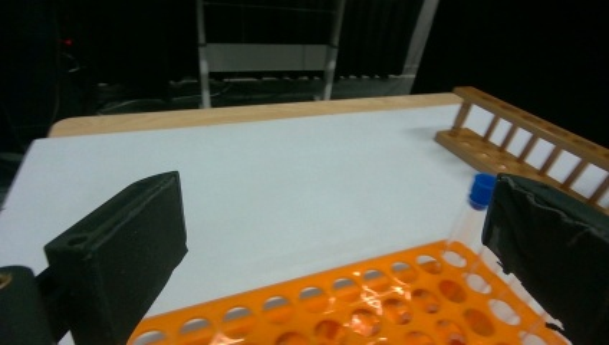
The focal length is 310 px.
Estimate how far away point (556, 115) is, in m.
0.993
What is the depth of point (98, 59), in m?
1.763
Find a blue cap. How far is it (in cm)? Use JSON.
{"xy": [483, 186], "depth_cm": 18.8}
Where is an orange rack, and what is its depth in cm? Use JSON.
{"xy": [404, 298], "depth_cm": 19.4}
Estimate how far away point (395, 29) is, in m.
2.498
